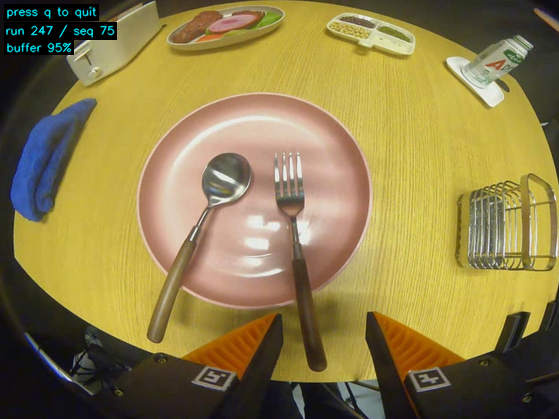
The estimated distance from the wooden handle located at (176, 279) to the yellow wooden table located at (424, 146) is 30 cm.
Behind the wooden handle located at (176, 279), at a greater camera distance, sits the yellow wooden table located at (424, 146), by 7 cm.
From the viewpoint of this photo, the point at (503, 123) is 25 cm away.
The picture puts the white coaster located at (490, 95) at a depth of 26 cm.
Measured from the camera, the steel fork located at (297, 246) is 19 cm away.
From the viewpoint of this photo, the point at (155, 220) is 19 cm away.
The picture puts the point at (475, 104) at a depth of 26 cm.
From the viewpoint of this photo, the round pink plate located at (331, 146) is 21 cm away.
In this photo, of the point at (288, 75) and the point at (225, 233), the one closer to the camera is the point at (225, 233).
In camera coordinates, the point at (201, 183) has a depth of 20 cm.
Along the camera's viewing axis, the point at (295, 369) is 18 cm out.
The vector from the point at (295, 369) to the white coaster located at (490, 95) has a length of 60 cm.
